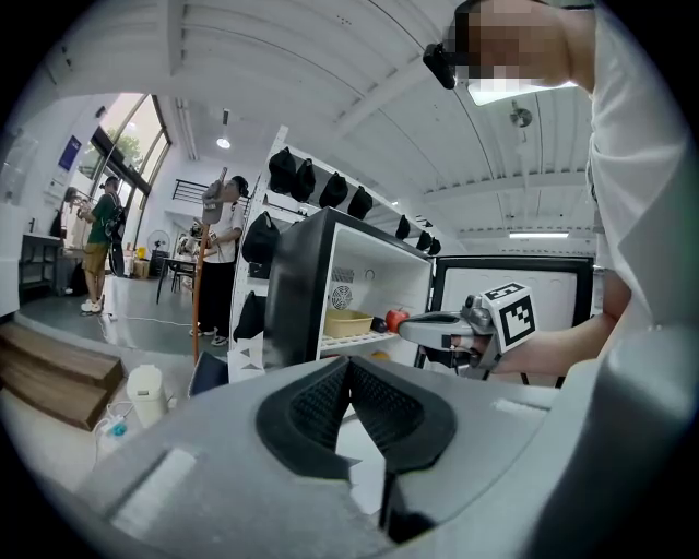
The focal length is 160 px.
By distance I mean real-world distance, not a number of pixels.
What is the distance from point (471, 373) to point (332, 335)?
0.300 meters

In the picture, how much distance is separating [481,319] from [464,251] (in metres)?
5.299

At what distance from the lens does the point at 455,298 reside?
1.391 feet

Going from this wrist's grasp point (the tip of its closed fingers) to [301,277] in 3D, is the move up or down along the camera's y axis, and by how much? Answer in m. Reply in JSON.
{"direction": "up", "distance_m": 0.052}

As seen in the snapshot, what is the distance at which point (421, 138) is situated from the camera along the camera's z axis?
1.559 meters

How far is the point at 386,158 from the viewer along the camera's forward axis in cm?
205.7

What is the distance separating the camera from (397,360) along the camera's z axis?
1.778 ft

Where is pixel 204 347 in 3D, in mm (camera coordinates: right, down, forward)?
(-1410, 686, 1222)

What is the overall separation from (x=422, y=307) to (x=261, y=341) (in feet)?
2.442

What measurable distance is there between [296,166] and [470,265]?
103.3 centimetres

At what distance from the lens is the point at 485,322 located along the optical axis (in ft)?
0.566

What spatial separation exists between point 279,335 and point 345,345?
0.167 meters

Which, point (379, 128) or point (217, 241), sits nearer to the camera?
point (217, 241)

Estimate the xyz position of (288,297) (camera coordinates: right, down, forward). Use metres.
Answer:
(-0.133, 0.044, 0.344)

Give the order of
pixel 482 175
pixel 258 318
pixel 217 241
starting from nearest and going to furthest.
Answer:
pixel 258 318 → pixel 217 241 → pixel 482 175

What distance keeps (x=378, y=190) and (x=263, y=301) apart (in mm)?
2617

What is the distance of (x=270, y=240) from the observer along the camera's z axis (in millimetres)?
746

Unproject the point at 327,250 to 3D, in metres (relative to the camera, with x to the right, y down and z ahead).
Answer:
(-0.038, -0.045, 0.271)

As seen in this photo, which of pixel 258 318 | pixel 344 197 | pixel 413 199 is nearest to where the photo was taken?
pixel 258 318

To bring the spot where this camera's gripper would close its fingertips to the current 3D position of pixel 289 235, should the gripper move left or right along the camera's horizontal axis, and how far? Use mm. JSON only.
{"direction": "left", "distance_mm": 159}

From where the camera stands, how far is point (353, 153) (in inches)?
77.15

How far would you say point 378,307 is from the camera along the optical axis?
0.622m

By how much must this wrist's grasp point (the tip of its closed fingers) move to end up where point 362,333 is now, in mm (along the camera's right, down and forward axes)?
(26, 105, 337)

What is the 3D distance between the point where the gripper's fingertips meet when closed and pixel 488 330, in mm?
172

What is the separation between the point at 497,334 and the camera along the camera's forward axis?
0.154m

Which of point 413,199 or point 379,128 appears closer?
point 379,128

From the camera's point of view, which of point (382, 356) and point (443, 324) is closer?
point (443, 324)
